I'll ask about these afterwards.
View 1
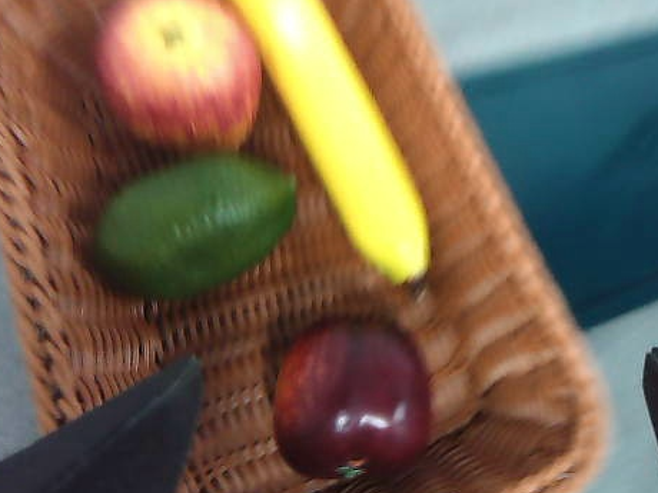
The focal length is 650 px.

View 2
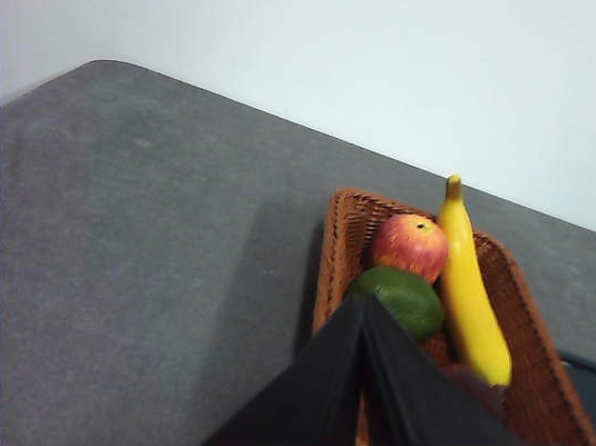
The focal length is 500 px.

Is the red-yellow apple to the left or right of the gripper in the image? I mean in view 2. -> right
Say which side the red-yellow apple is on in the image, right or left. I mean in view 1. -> left
